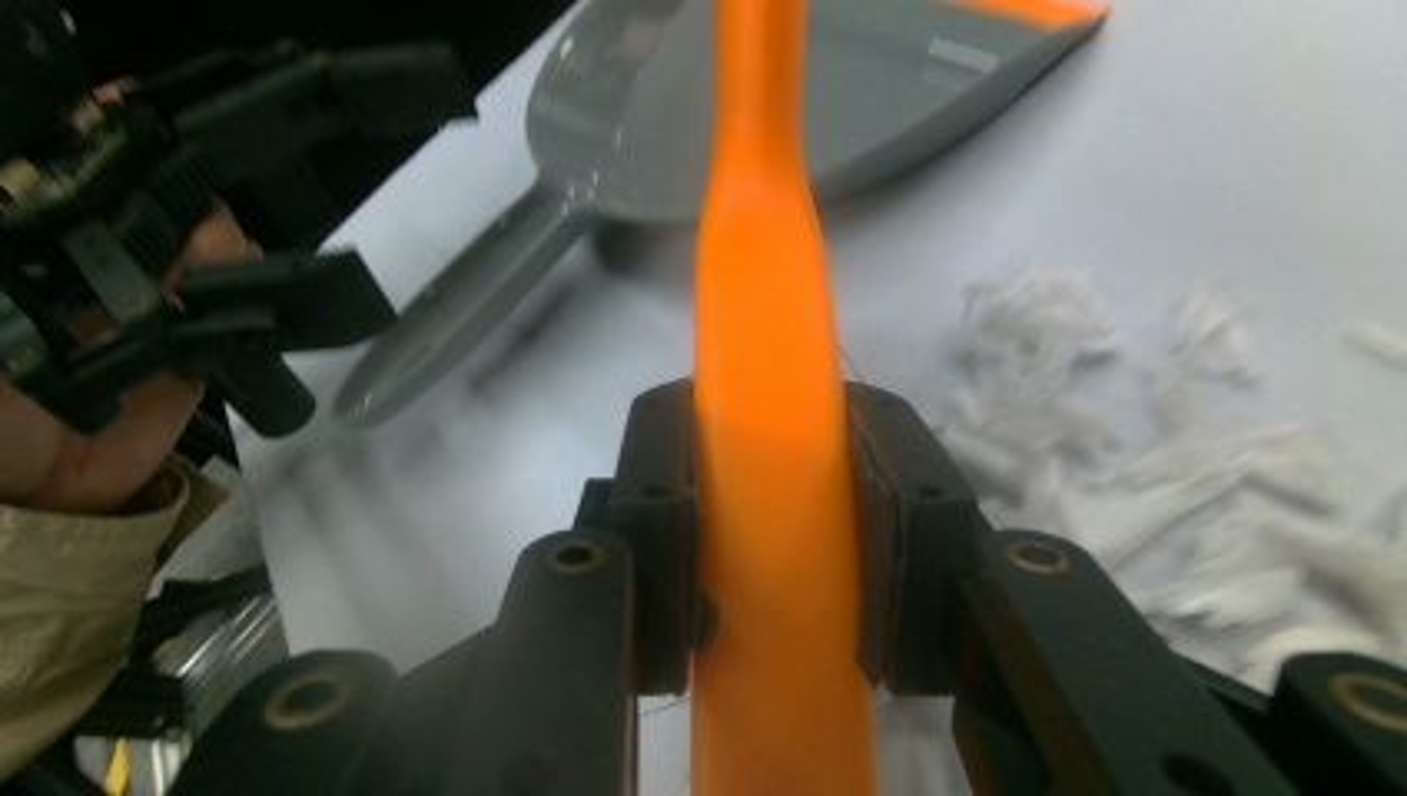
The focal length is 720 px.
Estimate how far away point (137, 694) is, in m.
1.259
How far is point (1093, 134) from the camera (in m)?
0.200
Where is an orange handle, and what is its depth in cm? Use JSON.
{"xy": [784, 724], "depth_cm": 7.6}
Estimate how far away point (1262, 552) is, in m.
0.142
